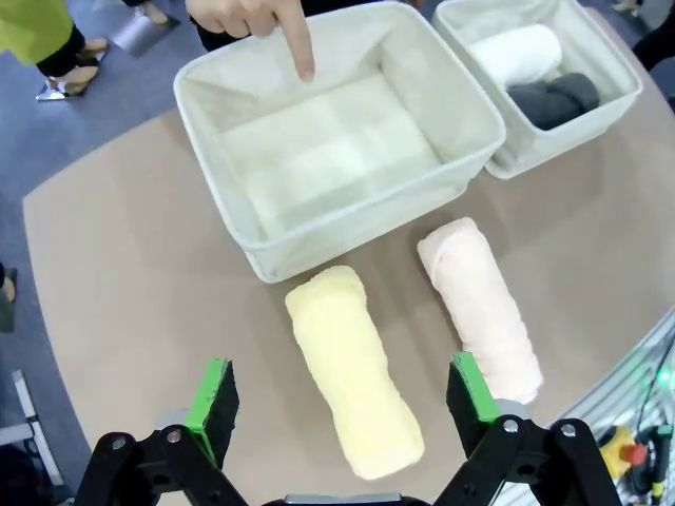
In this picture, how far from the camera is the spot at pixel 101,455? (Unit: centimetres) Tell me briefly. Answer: About 7.7 centimetres.
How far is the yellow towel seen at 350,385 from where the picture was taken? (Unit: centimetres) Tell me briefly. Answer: The yellow towel seen at 350,385 sits about 34.4 centimetres away.
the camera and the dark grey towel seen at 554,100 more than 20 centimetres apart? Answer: yes
